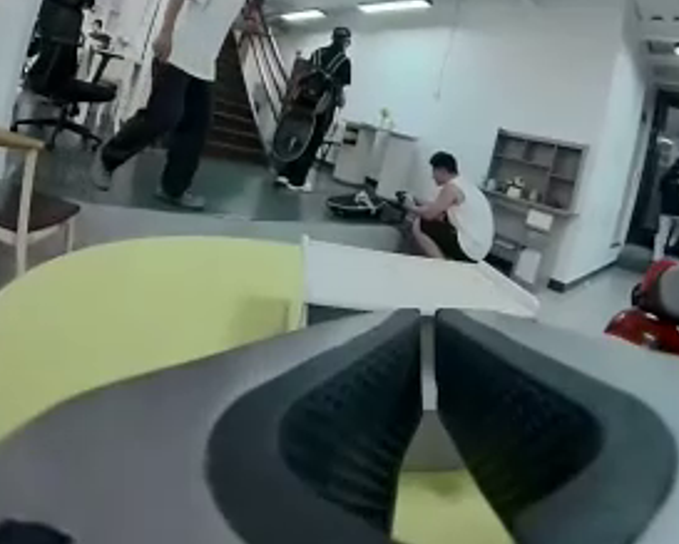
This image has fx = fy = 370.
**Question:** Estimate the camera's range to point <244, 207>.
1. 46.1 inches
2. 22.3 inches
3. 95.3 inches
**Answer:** 3. 95.3 inches

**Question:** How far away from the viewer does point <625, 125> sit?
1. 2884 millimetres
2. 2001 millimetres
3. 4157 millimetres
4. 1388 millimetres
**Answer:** 1. 2884 millimetres

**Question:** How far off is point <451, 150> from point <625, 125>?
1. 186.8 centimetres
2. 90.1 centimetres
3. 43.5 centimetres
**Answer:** 1. 186.8 centimetres

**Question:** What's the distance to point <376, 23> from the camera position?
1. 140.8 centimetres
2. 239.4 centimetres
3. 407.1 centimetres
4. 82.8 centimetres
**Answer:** 3. 407.1 centimetres

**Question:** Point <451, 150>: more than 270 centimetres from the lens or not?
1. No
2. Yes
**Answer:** 2. Yes

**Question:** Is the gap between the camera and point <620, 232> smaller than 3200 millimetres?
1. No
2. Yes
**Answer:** 1. No

